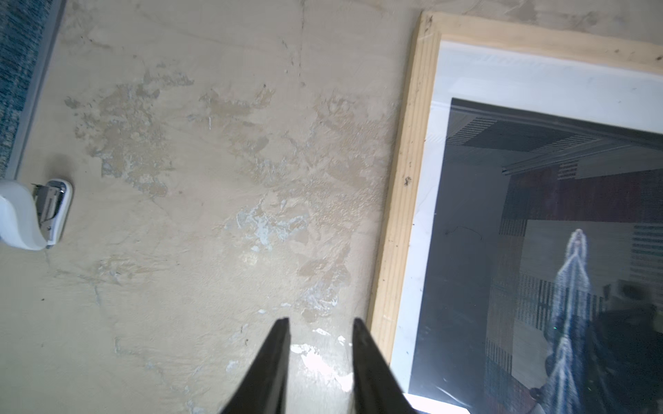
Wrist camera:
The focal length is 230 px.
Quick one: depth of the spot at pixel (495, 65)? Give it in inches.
8.8 in.
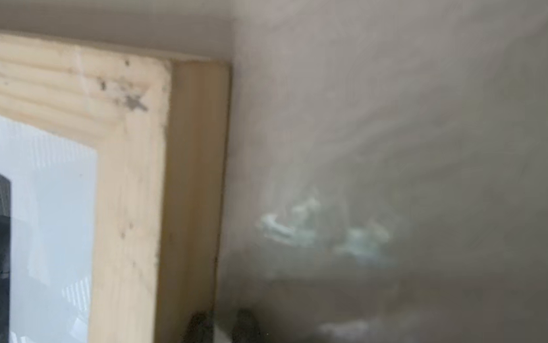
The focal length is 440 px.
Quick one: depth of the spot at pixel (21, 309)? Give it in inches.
5.3 in.
